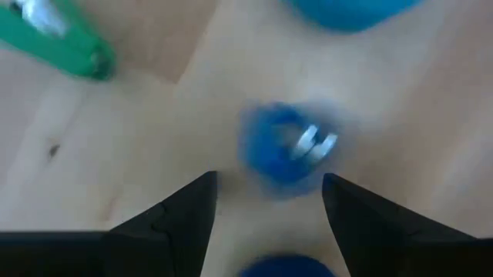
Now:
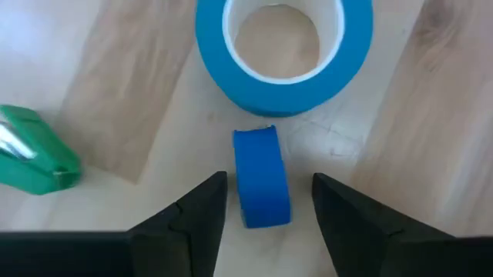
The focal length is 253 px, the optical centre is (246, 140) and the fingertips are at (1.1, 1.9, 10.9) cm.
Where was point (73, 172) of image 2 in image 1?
[109, 59]
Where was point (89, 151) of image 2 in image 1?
[124, 46]
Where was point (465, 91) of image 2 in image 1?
out of view
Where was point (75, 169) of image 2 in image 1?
[112, 57]
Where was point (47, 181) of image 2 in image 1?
[83, 60]
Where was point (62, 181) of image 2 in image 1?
[98, 65]
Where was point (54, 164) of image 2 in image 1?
[91, 40]
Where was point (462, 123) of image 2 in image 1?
out of view
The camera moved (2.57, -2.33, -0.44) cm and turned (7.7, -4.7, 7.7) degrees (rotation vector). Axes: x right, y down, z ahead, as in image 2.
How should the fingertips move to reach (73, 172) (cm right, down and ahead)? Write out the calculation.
Same point in image 1: (109, 59)
Lens distortion: small
With the camera's turn undone = (109, 59) rotated by (-7.7, 4.7, -7.7) degrees = (131, 114)
Disparity in x = 131 - 73 = 58 px
Pixels from centre = 131 - 246 = -115 px
Depth = (focal length · move right - pixels from centre · move ahead) / disparity = (253 · 2.57 - (-115) · (-0.44)) / 58 = (650.21 - 50.6) / 58 = 599.61 / 58 = 10.3 cm
Right of the camera = (x - centre x) · depth / focal length = (73 - 246) · 10.3 / 253 = -7.0 cm
Down from the camera = (y - centre y) · depth / focal length = (172 - 140) · 10.3 / 253 = 1.3 cm
From the fingertips = (right, down, depth) - fingertips = (-7.0, 1.3, 10.3) - (1.1, 1.9, 10.9) = (-8.1, -0.6, -0.6) cm
Between the fingers? no
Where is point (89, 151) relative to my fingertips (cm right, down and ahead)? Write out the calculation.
Same point in image 1: (124, 46)
Lens distortion: small
With the camera's turn undone = (124, 46) rotated by (-7.7, 4.7, -7.7) degrees = (144, 100)
Disparity in x = 144 - 89 = 55 px
Pixels from centre = 144 - 246 = -102 px
Depth = (focal length · move right - pixels from centre · move ahead) / disparity = (253 · 2.57 - (-102) · (-0.44)) / 55 = (650.21 - 44.88) / 55 = 605.33 / 55 = 11.0 cm
Right of the camera = (x - centre x) · depth / focal length = (89 - 246) · 11.0 / 253 = -6.8 cm
Down from the camera = (y - centre y) · depth / focal length = (151 - 140) · 11.0 / 253 = 0.5 cm
From the fingertips = (right, down, depth) - fingertips = (-6.8, 0.5, 11.0) - (1.1, 1.9, 10.9) = (-7.9, -1.4, 0.1) cm
Between the fingers? no
